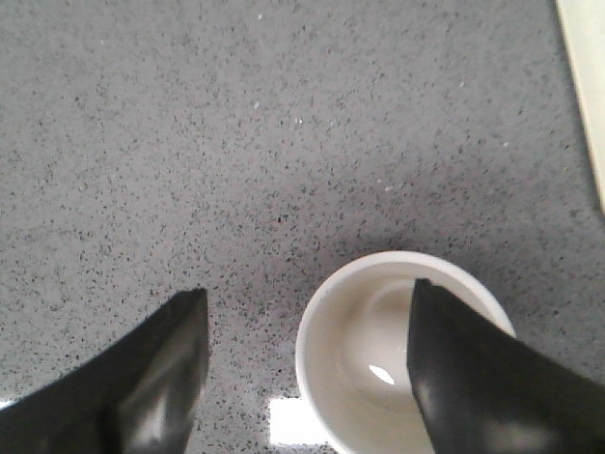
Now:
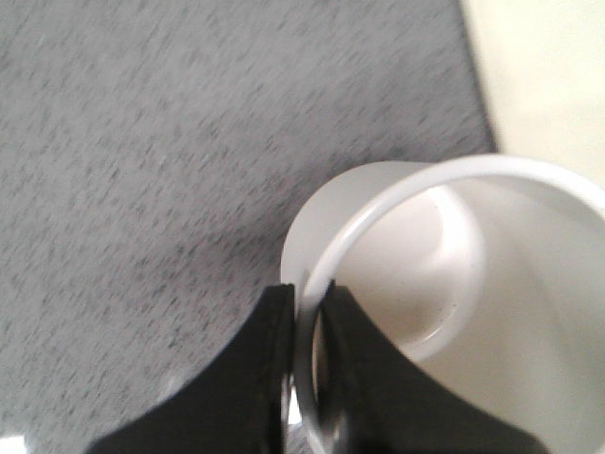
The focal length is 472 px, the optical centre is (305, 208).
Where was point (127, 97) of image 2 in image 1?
[281, 67]
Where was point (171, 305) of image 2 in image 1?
[291, 230]
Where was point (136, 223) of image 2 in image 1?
[273, 163]
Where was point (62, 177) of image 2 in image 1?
[222, 122]
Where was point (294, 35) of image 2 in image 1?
[422, 31]
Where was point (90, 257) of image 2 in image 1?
[234, 184]
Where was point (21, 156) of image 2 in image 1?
[194, 102]
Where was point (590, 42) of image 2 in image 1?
out of view
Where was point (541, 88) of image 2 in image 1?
out of view
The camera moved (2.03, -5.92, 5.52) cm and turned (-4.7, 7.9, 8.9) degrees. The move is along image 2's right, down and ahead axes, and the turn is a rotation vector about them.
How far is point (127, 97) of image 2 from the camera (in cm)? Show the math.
Same point in image 1: (281, 67)
Lens distortion: small
With the camera's turn undone = (281, 67) rotated by (4.7, -7.9, -8.9) degrees = (188, 31)
Parallax in y = 31 - 97 = -66 px
Pixels from centre = 31 - 208 = -177 px
Depth = (focal length · move down - pixels from centre · move ahead) / parallax = (472 · (-5.92) - (-177) · 5.52) / (-66) = (-2794.24 - (-977.04)) / (-66) = -1817.2 / (-66) = 27.5 cm
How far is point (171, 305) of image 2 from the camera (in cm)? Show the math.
Same point in image 1: (291, 230)
Lens distortion: small
With the camera's turn undone = (291, 230) rotated by (4.7, -7.9, -8.9) degrees = (226, 198)
Parallax in y = 198 - 305 = -107 px
Pixels from centre = 198 - 208 = -10 px
Depth = (focal length · move down - pixels from centre · move ahead) / parallax = (472 · (-5.92) - (-10) · 5.52) / (-107) = (-2794.24 - (-55.2)) / (-107) = -2739.04 / (-107) = 25.6 cm
